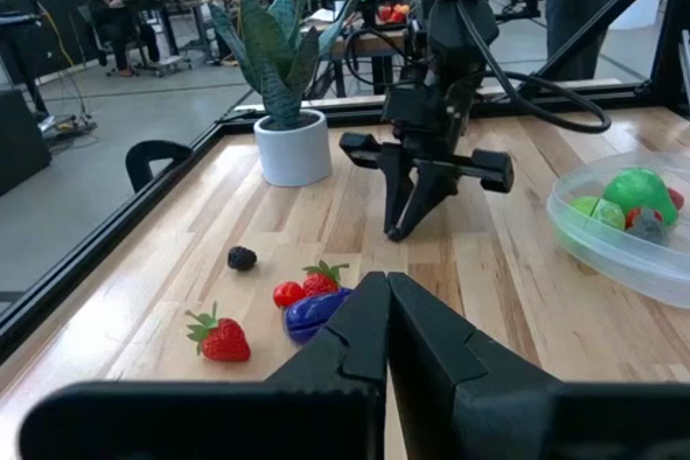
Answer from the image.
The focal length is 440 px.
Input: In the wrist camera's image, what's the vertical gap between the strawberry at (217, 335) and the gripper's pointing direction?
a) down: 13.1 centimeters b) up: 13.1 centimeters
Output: a
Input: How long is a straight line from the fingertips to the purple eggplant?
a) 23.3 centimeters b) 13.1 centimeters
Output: a
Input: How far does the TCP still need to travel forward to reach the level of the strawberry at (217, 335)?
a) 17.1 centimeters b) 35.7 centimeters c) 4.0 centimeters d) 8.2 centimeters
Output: a
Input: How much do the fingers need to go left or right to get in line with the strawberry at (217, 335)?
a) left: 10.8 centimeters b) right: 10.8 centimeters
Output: a
